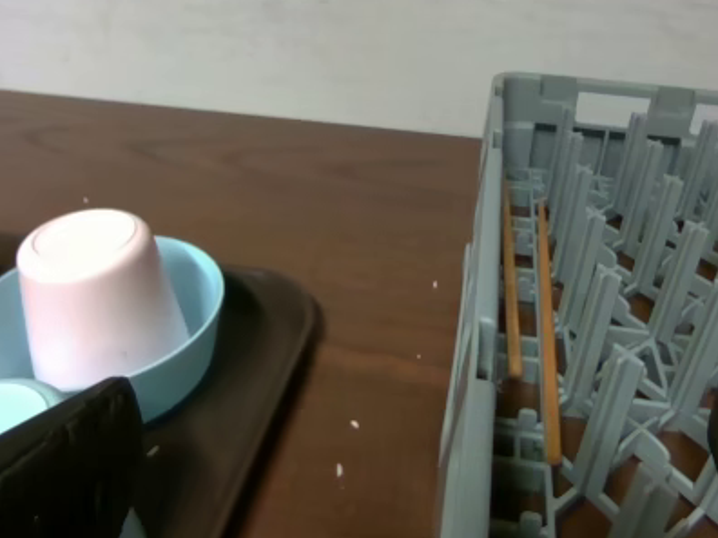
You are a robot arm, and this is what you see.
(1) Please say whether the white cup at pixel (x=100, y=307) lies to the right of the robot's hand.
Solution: no
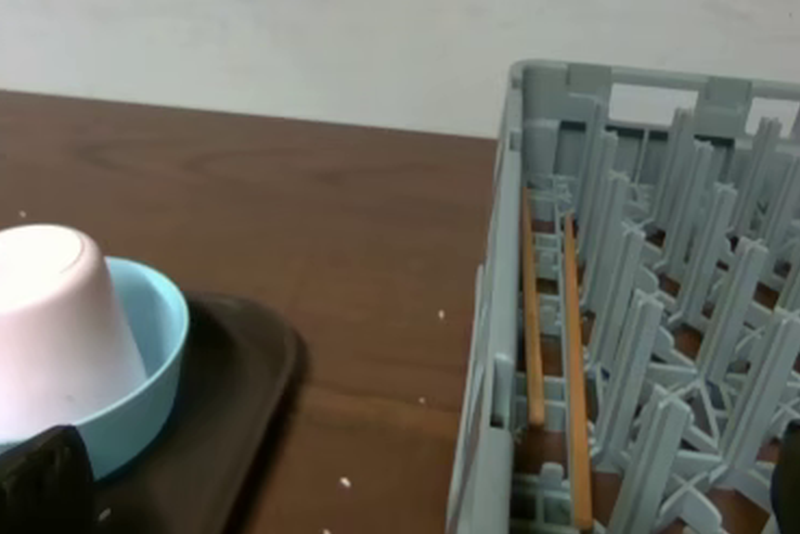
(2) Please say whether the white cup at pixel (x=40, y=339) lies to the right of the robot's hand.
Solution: no
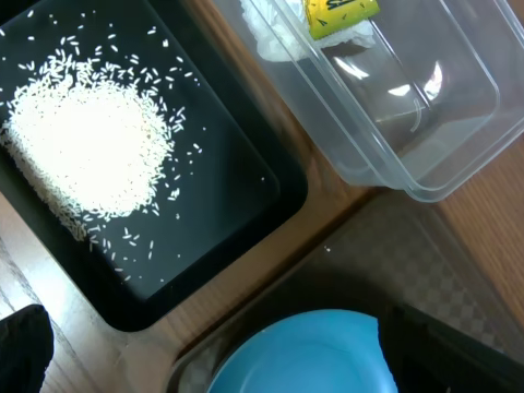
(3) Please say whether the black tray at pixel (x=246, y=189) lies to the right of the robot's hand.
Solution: yes
